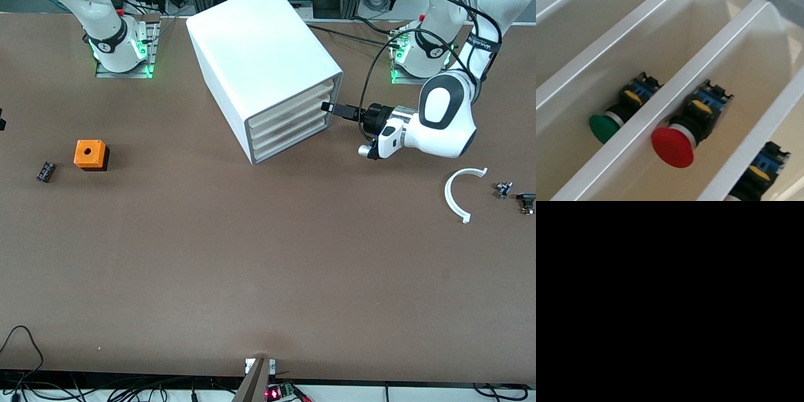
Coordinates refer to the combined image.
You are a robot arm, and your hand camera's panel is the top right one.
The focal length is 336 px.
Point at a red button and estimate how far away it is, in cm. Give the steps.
Position in the image: (672, 145)
Edge pixels: (653, 131), (691, 162)
Size in pixels = sqrt((691 - 653)**2 + (162 - 131)**2) = 49 px
Physical size ~ 3.5 cm
Depth = focal length * physical size / size in pixels = 336 * 3.5 / 49 = 24.0 cm
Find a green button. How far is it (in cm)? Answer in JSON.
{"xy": [611, 123], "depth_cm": 25.0}
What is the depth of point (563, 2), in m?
0.282
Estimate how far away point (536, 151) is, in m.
0.241
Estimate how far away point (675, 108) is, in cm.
24.2
